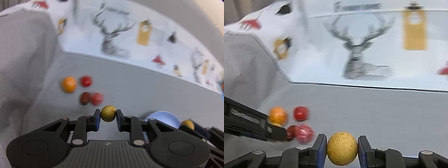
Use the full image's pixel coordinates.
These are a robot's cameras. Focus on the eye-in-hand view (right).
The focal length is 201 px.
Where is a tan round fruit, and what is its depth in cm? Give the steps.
Location: (342, 148)
Endpoints: (342, 132), (342, 166)
Apparent size = 166 - 132 = 34 px
Physical size ≈ 2.3 cm
Depth = focal length * physical size / apparent size = 201 * 2.3 / 34 = 13.6 cm
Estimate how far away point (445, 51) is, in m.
0.444
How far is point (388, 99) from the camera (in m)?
0.406
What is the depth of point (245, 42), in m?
0.417
